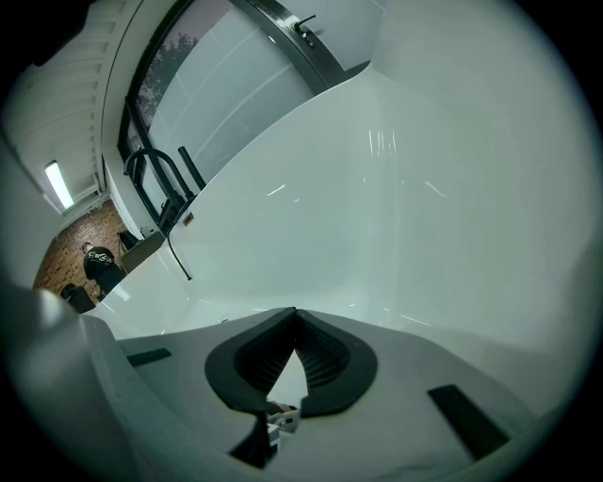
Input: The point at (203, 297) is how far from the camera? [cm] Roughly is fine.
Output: 72 cm
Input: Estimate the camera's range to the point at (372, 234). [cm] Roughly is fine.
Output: 26 cm
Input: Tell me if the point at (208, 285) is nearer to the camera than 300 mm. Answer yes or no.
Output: no
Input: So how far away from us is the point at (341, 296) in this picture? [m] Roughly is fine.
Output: 0.34 m
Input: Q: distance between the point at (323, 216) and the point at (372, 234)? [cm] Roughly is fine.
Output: 10 cm
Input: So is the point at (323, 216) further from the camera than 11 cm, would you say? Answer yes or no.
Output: yes
